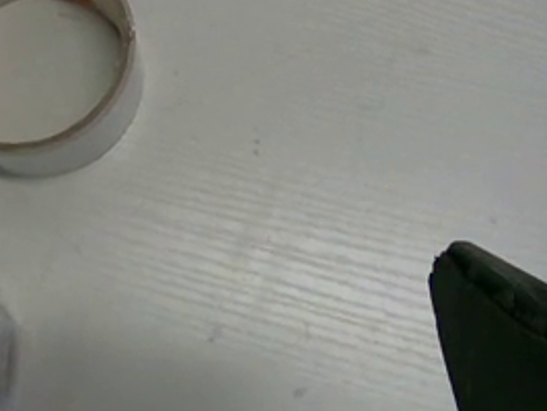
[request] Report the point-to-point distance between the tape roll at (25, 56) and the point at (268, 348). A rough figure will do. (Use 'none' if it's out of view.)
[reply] 15 centimetres
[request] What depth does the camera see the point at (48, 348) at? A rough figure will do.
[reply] 31 centimetres
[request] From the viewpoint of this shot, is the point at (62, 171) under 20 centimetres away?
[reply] Nope
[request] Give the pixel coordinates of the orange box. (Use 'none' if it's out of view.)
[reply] none
